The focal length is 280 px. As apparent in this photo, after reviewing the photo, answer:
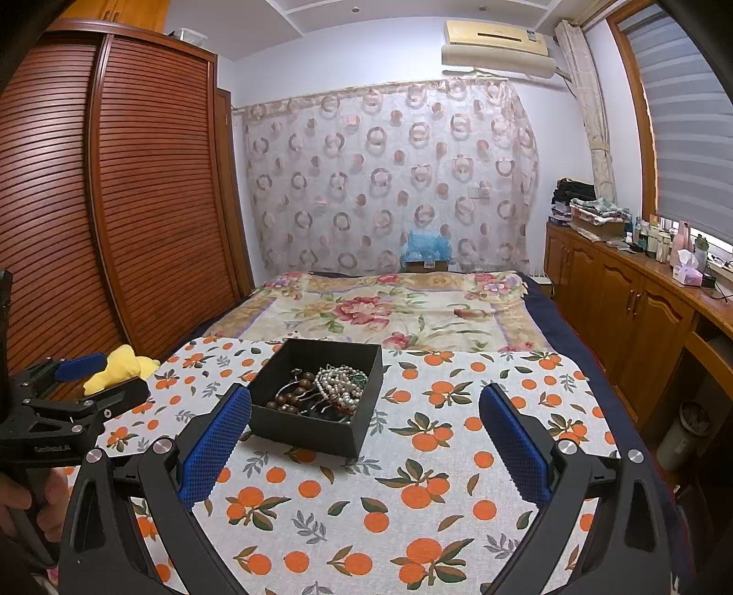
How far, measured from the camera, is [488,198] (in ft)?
5.992

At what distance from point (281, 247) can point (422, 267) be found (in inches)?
46.71

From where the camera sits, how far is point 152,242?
83.3 cm

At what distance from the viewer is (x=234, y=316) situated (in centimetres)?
112.1

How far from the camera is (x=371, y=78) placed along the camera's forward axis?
5.304 feet

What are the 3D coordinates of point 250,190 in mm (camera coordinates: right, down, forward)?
(-978, -1012, 2116)

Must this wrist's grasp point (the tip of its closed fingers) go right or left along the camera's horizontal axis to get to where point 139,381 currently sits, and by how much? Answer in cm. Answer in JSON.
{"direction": "left", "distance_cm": 14.6}

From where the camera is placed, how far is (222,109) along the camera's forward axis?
1.636 metres

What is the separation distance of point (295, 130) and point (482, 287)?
1.807 meters

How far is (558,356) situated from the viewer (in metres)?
0.345

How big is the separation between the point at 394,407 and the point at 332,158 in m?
2.062

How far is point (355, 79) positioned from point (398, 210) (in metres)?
1.143

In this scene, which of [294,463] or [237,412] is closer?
[237,412]

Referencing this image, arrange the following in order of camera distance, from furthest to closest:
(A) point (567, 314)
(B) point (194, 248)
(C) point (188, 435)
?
(A) point (567, 314) > (B) point (194, 248) > (C) point (188, 435)

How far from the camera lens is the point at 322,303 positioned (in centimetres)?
133.5

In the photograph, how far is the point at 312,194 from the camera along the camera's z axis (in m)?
2.066

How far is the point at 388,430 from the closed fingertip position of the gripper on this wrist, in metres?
0.181

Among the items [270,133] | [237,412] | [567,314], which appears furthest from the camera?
[270,133]

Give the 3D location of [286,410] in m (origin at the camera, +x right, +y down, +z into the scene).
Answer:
(-0.085, 0.110, 0.283)

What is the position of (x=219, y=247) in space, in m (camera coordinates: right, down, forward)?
(-0.730, -0.305, 1.257)

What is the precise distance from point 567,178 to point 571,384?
6.564 feet

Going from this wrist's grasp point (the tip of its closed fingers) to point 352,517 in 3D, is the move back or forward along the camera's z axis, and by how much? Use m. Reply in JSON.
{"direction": "forward", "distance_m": 0.064}

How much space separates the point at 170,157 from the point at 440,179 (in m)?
1.740

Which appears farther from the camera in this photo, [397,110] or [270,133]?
[270,133]

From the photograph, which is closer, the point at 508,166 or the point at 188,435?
the point at 188,435

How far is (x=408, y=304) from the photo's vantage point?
1225mm

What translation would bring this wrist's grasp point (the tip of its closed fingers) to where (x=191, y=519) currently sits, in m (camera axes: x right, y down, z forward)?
(-0.041, 0.012, -0.087)
